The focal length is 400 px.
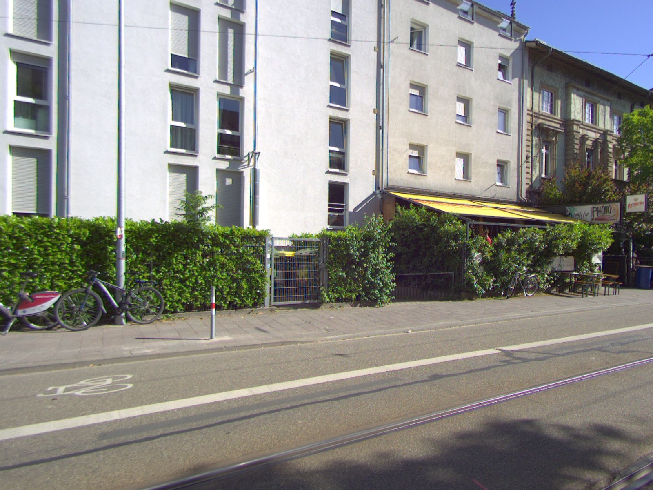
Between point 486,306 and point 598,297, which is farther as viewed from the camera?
point 598,297

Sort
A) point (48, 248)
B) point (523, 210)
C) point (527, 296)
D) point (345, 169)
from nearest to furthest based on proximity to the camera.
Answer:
point (48, 248)
point (527, 296)
point (345, 169)
point (523, 210)

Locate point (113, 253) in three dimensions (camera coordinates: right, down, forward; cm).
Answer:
(-416, 17, 809)

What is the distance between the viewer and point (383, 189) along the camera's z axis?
17403 mm

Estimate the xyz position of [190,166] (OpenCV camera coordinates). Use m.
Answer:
(-4.83, -2.69, 14.66)

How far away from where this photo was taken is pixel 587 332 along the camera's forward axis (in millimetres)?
7339

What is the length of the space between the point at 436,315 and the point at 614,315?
443 centimetres

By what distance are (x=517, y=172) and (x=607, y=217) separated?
5.63m

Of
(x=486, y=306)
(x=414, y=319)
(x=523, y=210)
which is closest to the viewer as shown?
(x=414, y=319)

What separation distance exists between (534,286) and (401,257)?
4823 millimetres

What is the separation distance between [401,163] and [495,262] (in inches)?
289

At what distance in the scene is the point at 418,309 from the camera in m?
10.4

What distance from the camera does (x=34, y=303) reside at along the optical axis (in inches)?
286

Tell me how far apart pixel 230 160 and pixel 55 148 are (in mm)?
5299

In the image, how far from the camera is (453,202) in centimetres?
1772

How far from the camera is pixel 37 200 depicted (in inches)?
496

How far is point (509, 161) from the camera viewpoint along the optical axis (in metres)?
22.8

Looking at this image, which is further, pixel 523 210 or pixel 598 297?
pixel 523 210

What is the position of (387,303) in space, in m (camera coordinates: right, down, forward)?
(1.76, 1.61, 11.47)

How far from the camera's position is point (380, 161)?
724 inches

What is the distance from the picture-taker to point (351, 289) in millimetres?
10880

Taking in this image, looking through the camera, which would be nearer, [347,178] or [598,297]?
[598,297]

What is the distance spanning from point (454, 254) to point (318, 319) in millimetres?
6244
